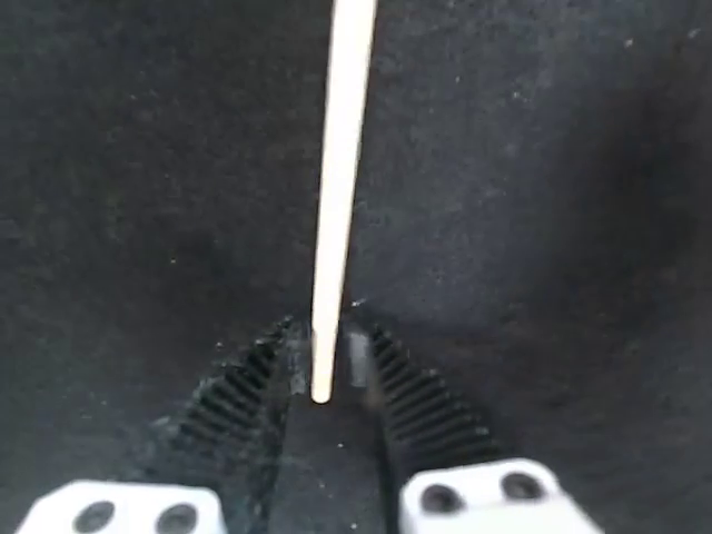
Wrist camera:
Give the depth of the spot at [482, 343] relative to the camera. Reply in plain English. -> Close to 12.0 cm.
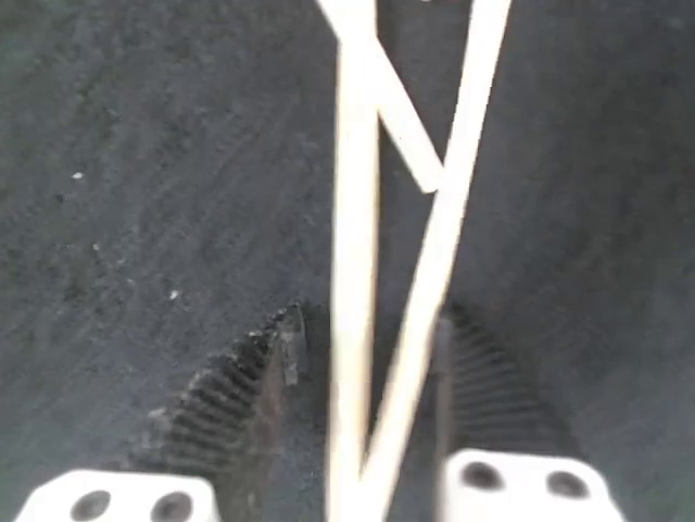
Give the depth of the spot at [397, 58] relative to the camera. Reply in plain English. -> Close to 10.3 cm.
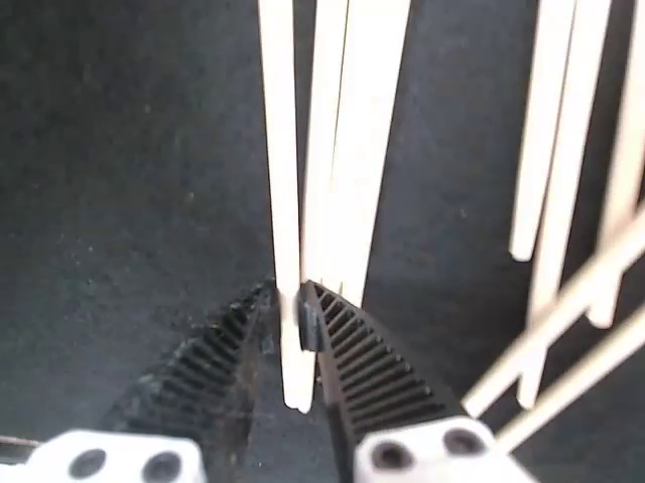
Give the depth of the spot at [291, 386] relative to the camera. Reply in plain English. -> Close to 15.1 cm.
